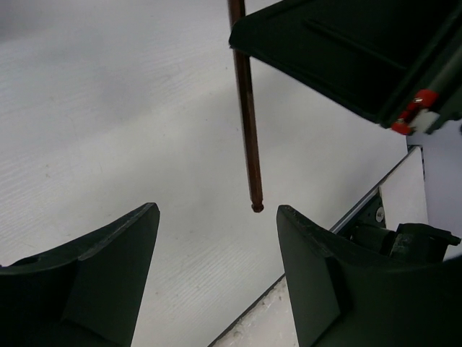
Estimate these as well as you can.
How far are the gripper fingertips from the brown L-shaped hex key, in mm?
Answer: 46 mm.
